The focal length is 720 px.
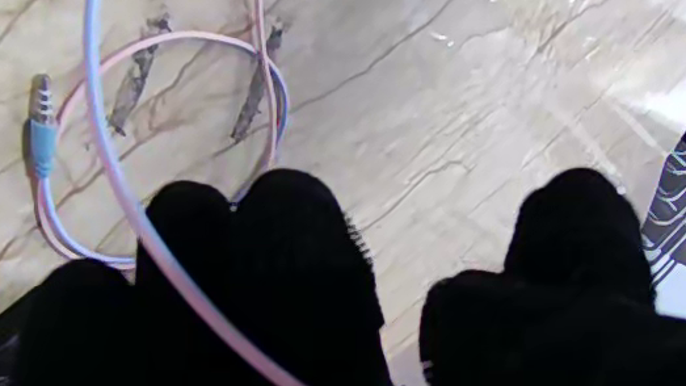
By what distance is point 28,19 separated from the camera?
0.196 m

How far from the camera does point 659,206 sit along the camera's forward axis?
111.2cm

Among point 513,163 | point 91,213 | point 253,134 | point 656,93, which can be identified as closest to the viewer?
point 91,213

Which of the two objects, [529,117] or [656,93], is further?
[656,93]

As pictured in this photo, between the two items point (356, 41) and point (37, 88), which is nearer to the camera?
point (37, 88)

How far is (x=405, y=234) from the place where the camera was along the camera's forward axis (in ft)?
1.533

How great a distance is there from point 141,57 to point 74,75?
0.073 ft

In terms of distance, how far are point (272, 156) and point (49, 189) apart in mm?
101

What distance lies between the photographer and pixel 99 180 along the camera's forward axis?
0.807ft

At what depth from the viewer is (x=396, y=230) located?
454mm

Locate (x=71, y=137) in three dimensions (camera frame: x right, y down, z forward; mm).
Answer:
(-82, -16, 228)

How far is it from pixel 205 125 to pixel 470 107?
0.656 ft

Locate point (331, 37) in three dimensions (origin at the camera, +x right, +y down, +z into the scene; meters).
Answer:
(-0.004, -0.060, 0.290)

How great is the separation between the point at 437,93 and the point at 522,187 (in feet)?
0.758

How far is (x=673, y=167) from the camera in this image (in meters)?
1.158

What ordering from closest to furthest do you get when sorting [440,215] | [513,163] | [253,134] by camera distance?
1. [253,134]
2. [440,215]
3. [513,163]

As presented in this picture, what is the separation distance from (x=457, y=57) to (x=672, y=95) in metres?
0.505

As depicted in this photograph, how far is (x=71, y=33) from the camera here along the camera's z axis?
0.682ft

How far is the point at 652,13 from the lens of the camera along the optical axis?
55.6cm

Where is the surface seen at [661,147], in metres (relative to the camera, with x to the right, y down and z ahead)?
(0.409, -0.057, 0.896)

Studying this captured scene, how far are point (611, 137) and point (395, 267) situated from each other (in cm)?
32.8

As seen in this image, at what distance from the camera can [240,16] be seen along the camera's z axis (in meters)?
0.248

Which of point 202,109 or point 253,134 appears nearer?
point 202,109
